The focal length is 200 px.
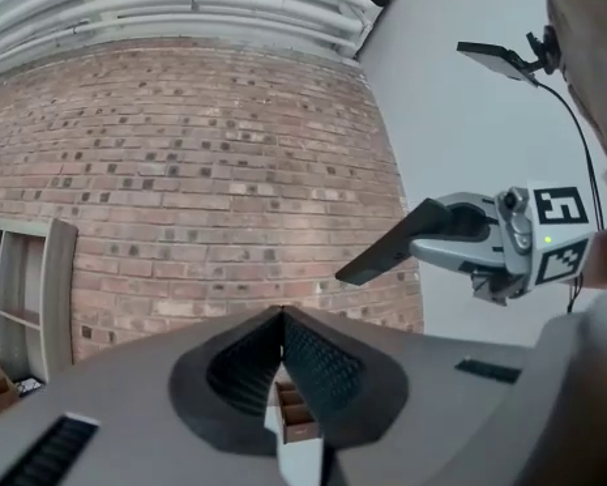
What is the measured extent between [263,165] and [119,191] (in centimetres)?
55.2

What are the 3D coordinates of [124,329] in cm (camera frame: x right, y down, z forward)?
(-54.9, 30.4, 46.7)

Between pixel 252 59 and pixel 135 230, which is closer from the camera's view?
pixel 135 230

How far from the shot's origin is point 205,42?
0.704 m

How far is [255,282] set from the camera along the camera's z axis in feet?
2.099

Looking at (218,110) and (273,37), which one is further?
(273,37)

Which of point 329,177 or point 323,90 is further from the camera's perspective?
point 323,90

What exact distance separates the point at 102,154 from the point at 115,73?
0.548m

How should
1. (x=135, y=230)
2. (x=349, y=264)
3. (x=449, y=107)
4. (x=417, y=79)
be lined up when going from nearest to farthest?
(x=349, y=264) → (x=135, y=230) → (x=449, y=107) → (x=417, y=79)

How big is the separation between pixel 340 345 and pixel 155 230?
2.251 ft

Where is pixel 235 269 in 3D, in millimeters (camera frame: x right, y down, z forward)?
(-219, 92, 623)

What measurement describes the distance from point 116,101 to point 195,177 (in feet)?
1.969

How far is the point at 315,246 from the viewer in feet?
2.407

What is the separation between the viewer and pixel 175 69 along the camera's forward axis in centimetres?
62.2

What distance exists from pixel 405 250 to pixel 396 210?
2.533 ft

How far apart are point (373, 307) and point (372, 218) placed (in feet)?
1.210

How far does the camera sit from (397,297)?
834 mm

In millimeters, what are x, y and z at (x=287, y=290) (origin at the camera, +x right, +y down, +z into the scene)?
(-52, 164, 675)

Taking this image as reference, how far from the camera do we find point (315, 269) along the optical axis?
2.360 feet

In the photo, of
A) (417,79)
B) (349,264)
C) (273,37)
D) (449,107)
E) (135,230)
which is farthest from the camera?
(273,37)

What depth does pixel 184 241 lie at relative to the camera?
575 mm

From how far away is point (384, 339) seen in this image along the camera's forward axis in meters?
0.077

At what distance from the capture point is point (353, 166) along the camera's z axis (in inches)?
33.94
